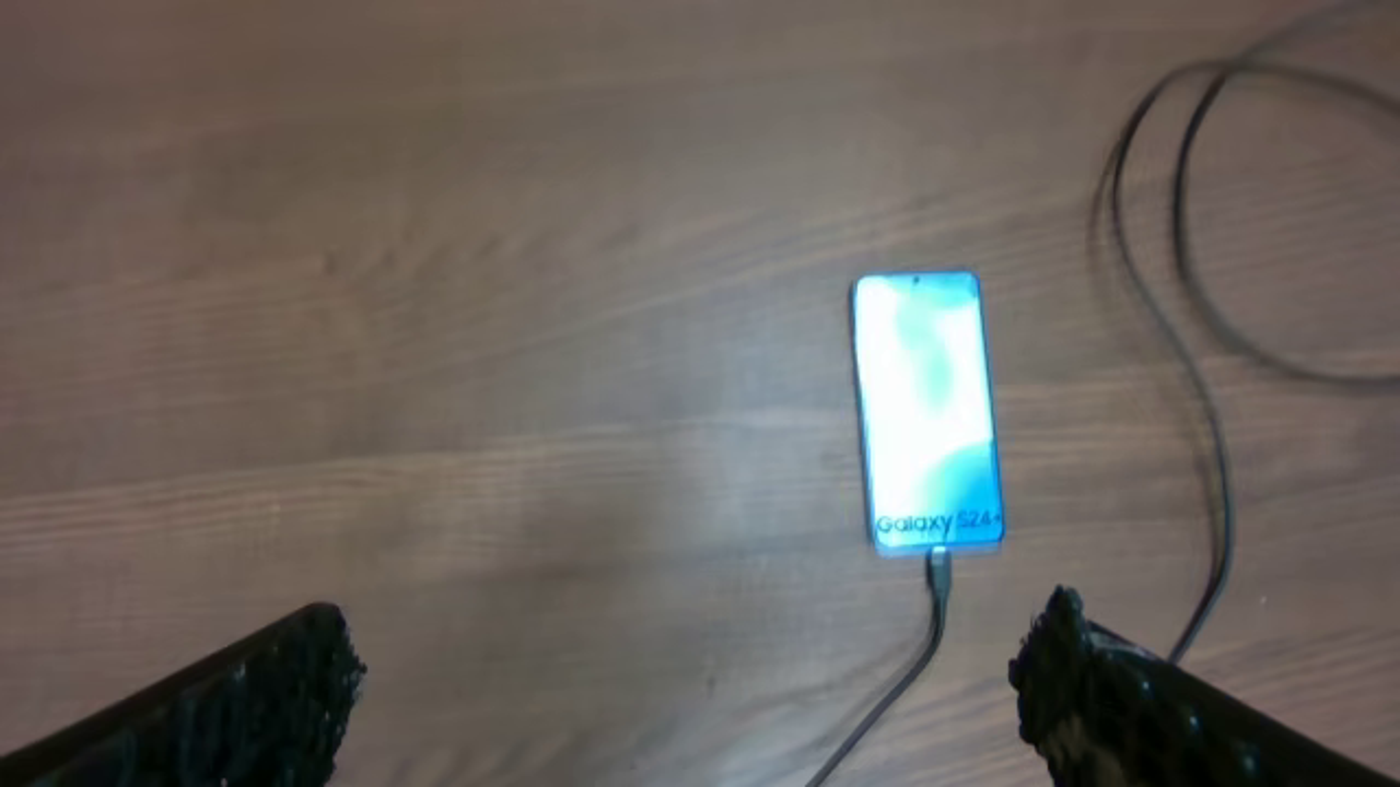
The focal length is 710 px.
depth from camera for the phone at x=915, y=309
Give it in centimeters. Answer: 41.3 centimeters.
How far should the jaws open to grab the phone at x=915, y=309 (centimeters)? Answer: 7.6 centimeters.
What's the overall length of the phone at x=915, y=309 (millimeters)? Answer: 157 millimeters.
